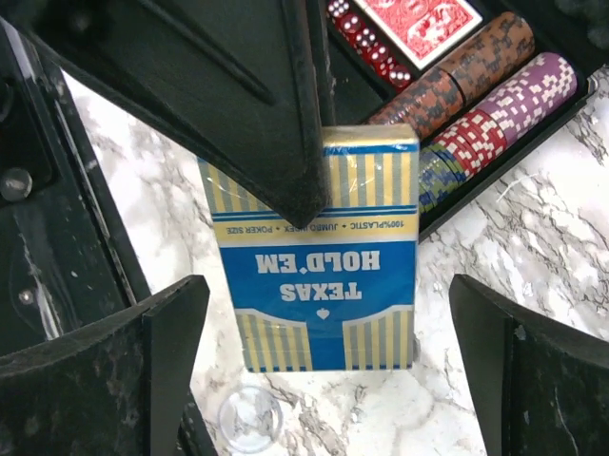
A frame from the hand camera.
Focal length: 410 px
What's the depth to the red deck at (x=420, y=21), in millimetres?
322 millimetres.
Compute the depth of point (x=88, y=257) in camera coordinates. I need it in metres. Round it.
0.38 metres.
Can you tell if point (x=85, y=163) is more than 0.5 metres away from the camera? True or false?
False.
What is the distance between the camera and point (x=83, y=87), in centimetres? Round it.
40 centimetres.
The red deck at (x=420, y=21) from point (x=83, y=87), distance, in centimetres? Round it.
31 centimetres.
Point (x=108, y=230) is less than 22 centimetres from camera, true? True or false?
False.
